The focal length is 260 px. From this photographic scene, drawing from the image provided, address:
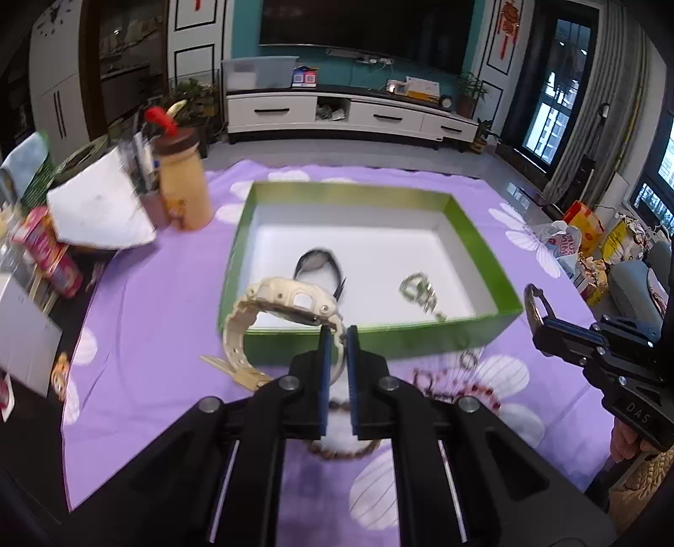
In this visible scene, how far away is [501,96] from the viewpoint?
1.82 m

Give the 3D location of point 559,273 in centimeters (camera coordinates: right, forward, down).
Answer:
(44.5, 37.6, 1.3)

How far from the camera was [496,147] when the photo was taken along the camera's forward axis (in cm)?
233.2

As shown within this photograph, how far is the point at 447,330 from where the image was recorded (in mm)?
201

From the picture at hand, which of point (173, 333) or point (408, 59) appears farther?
point (408, 59)

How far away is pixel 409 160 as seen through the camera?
1714 millimetres

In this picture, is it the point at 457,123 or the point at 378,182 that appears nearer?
the point at 378,182

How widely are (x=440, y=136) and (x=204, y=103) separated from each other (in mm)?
1864

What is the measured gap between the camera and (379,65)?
1.57 meters

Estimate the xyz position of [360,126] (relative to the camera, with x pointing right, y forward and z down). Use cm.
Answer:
(17.5, 169.2, -102.6)

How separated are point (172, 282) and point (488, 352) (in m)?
0.38

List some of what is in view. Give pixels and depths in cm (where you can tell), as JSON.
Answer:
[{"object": "wooden clip", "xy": [236, 370]}, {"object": "black watch", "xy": [320, 265], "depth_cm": 30.2}, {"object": "red bead bracelet", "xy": [447, 387]}, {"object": "cream watch", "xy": [278, 307], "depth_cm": 11.7}, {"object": "brown bead bracelet", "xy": [341, 450]}, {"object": "white paper", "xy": [97, 211]}]

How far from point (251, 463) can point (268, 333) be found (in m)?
0.13

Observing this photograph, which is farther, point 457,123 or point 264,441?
point 457,123

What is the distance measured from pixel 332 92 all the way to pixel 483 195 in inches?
55.95

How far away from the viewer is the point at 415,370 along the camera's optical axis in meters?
0.24

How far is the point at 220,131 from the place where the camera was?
1.55m

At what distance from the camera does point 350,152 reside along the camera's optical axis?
1.64 metres
